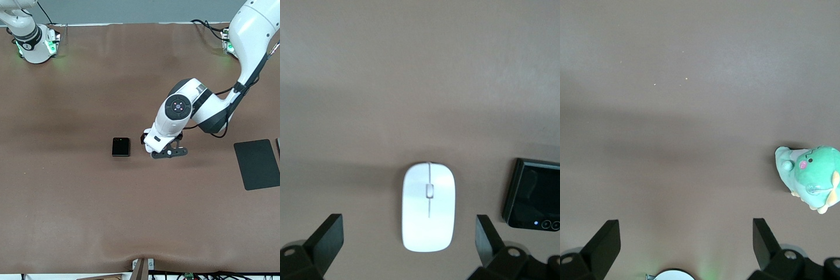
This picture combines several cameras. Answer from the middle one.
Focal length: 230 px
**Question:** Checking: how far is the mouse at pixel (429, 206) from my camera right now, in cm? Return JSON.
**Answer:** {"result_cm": 24.1}

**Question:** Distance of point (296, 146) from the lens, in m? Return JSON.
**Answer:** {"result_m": 0.241}

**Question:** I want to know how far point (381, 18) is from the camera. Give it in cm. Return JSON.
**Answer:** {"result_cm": 21.8}

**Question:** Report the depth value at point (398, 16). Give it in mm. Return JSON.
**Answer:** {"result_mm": 219}

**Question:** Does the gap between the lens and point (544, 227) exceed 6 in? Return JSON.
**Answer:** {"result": true}

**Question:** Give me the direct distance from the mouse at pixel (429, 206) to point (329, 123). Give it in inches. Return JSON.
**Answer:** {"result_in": 5.4}

